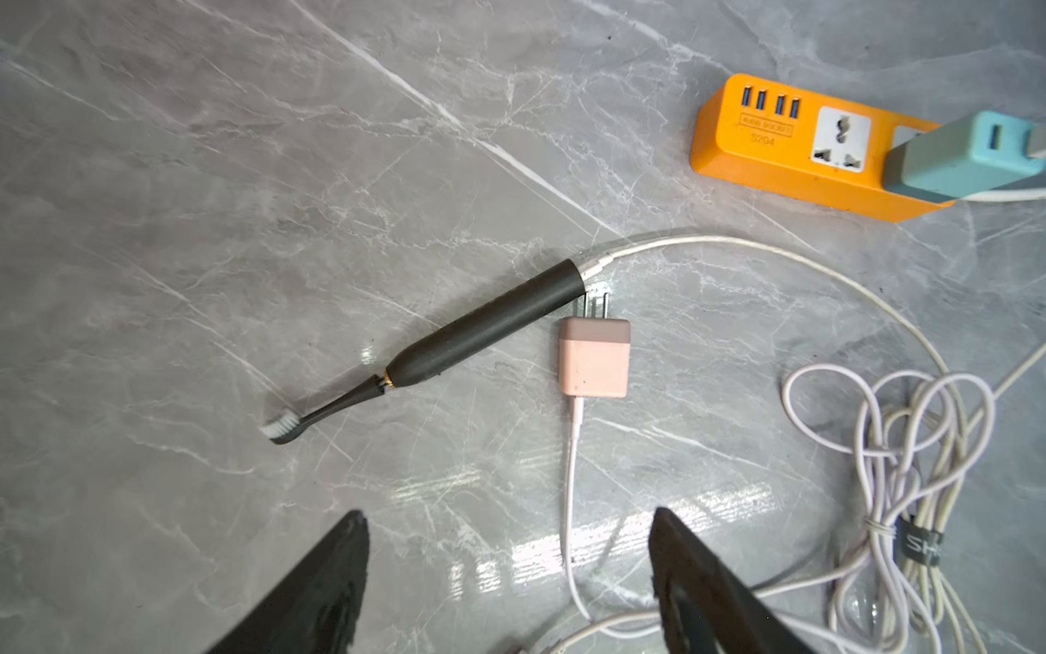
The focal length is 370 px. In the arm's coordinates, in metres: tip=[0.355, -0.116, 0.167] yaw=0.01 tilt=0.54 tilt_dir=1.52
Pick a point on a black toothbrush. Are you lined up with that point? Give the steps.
Black toothbrush: pixel (486, 333)
Where the gripper would land: (505, 417)
Offset right in the image ≈ -0.011 m
Offset up in the image ≈ 0.053 m
Image right, in the arm's axes = (cos(yaw), sin(yaw)) = (cos(0.01), sin(0.01)) = (1.000, 0.010)
Image up, in the arm's axes = (-sin(yaw), cos(yaw)) = (-0.010, 1.000)
Move = offset right × image right + offset up × image up = -0.011 × (1.000, 0.010) + 0.053 × (-0.010, 1.000) = (-0.012, 0.053) m
Goal = tip + move = (0.355, -0.116) + (-0.012, 0.053) = (0.343, -0.063) m
Distance to move = √((-0.012)² + 0.053²) = 0.054 m
Lined up (within 0.02 m)? 0.054 ≥ 0.02, so no
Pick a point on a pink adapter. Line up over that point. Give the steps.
Pink adapter: pixel (594, 357)
Where the gripper would land: (505, 417)
Offset right in the image ≈ 0.054 m
Offset up in the image ≈ 0.039 m
Image right, in the arm's axes = (cos(yaw), sin(yaw)) = (cos(0.01), sin(0.01)) = (1.000, 0.010)
Image up, in the arm's axes = (-sin(yaw), cos(yaw)) = (-0.010, 1.000)
Move = offset right × image right + offset up × image up = 0.054 × (1.000, 0.010) + 0.039 × (-0.010, 1.000) = (0.054, 0.040) m
Goal = tip + move = (0.355, -0.116) + (0.054, 0.040) = (0.409, -0.076) m
Distance to move = √(0.054² + 0.040²) = 0.067 m
Lined up to begin with (within 0.02 m)? 0.067 ≥ 0.02, so no
